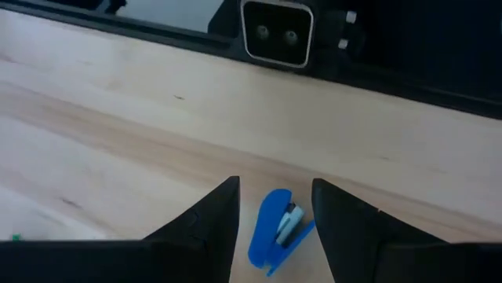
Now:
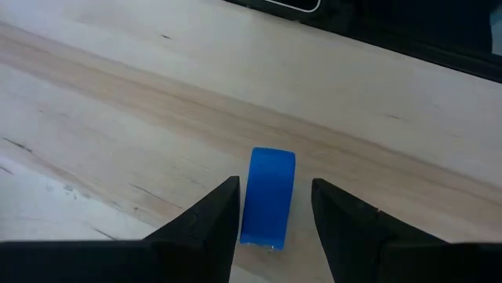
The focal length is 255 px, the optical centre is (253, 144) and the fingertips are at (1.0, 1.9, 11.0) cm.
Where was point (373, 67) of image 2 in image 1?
[369, 112]
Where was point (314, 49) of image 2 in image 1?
[310, 98]
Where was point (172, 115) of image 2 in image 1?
[188, 170]
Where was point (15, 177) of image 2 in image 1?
[68, 228]
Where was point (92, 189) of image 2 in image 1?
[126, 236]
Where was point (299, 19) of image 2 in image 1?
[294, 72]
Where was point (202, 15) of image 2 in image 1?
[209, 75]
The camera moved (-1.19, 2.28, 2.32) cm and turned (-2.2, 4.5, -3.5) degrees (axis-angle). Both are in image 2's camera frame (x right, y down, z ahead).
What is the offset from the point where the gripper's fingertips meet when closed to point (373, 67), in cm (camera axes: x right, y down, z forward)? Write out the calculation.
Match in image 1: (369, 112)
Lens distortion: small
With the camera's turn undone = (369, 112) rotated by (2.2, -4.5, 3.5) degrees = (348, 110)
Shift in y = 110 - 67 = 43 px
Pixels from centre = 110 - 144 = -34 px
Depth = (focal length * move down - pixels from centre * move ahead) / shift = (255 * 2.28 - (-34) * 2.32) / 43 = (581.4 - (-78.88)) / 43 = 660.28 / 43 = 15.4 cm
Right of the camera = (x - centre x) * depth / focal length = (373 - 253) * 15.4 / 255 = 7.2 cm
Down from the camera = (y - centre y) * depth / focal length = (67 - 144) * 15.4 / 255 = -4.7 cm
From the fingertips = (right, down, depth) - fingertips = (7.2, -4.7, 15.4) - (1.0, 1.9, 11.0) = (6.2, -6.6, 4.4) cm
If I closed now, would that point be between the fingertips? no
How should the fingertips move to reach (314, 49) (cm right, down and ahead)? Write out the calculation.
Match in image 1: (310, 98)
Lens distortion: small
With the camera's turn undone = (310, 98) rotated by (2.2, -4.5, 3.5) degrees = (293, 92)
Shift in y = 92 - 49 = 43 px
Pixels from centre = 92 - 144 = -52 px
Depth = (focal length * move down - pixels from centre * move ahead) / shift = (255 * 2.28 - (-52) * 2.32) / 43 = (581.4 - (-120.64)) / 43 = 702.04 / 43 = 16.3 cm
Right of the camera = (x - centre x) * depth / focal length = (314 - 253) * 16.3 / 255 = 3.9 cm
Down from the camera = (y - centre y) * depth / focal length = (49 - 144) * 16.3 / 255 = -6.1 cm
From the fingertips = (right, down, depth) - fingertips = (3.9, -6.1, 16.3) - (1.0, 1.9, 11.0) = (2.9, -8.0, 5.3) cm
If I closed now, would that point be between the fingertips? no
